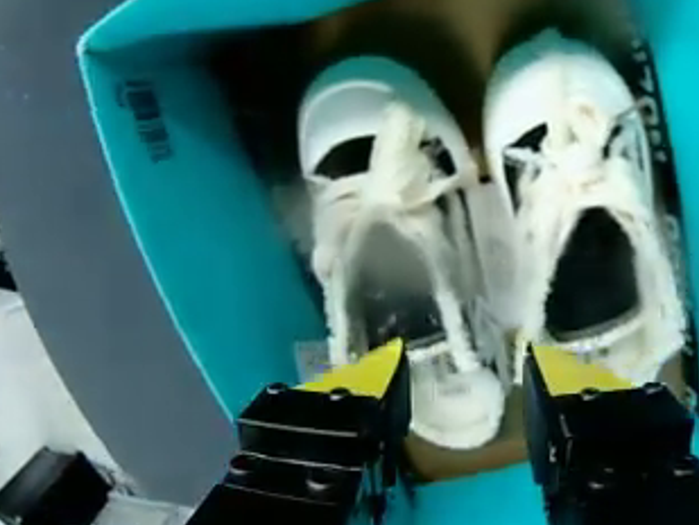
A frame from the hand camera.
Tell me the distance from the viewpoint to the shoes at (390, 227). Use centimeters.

approximately 24.1 cm

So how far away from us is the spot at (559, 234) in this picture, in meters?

approximately 0.213 m

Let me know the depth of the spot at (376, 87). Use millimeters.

approximately 245 mm

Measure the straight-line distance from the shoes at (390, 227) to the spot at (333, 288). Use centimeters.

approximately 4.3 cm

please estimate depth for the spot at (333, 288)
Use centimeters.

approximately 24.9 cm

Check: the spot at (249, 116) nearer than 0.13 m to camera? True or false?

false

